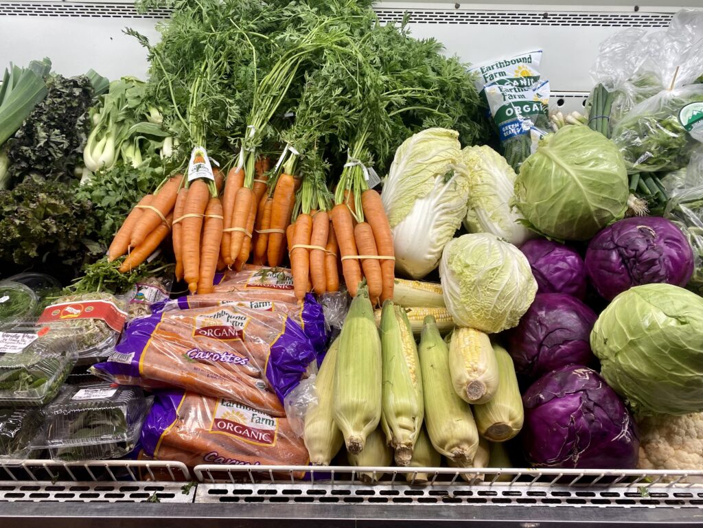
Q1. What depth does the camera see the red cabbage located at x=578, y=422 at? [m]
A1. 0.588 m

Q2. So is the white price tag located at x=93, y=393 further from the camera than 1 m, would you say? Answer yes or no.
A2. no

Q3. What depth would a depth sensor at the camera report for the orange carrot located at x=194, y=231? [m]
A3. 0.800 m

